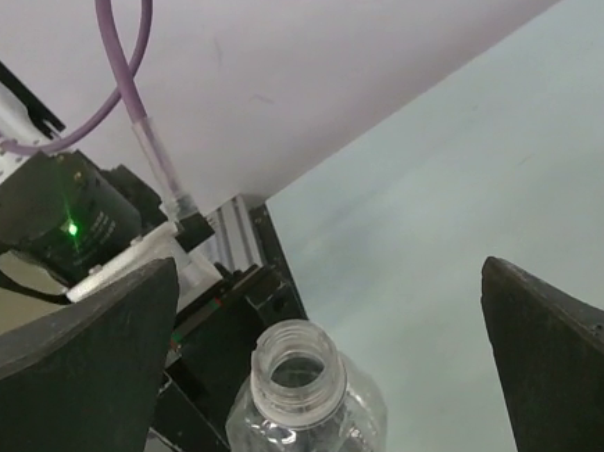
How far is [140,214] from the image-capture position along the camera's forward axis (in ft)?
1.154

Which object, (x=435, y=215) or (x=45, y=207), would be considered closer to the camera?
(x=45, y=207)

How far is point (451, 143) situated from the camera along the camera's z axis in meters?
0.711

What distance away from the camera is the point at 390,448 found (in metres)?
0.487

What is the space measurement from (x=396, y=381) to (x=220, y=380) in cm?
28.2

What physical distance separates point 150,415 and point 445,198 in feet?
1.856

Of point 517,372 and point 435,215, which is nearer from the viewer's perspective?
point 517,372

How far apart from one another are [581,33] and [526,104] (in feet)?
0.474

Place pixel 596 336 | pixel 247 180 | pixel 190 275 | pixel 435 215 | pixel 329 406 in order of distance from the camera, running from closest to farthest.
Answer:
1. pixel 596 336
2. pixel 329 406
3. pixel 190 275
4. pixel 435 215
5. pixel 247 180

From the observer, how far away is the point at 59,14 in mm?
699

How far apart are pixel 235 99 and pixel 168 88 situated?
98 mm

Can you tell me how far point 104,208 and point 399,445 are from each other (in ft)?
1.121

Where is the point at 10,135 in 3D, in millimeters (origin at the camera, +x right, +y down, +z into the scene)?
(-233, -73, 443)

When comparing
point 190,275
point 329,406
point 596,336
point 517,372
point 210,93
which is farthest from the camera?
point 210,93

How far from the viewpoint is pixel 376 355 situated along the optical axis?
1.836ft

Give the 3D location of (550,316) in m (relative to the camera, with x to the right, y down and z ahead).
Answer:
(0.046, 0.017, 0.099)

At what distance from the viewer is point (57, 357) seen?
0.288ft

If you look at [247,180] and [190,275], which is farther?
[247,180]

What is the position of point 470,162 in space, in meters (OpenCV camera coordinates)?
(0.211, -0.079, 0.668)

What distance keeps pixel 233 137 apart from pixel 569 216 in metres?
0.511

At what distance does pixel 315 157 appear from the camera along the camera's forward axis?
2.980 ft

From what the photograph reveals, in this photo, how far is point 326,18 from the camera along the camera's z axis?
2.559 ft

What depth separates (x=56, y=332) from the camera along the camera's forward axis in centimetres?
9.6
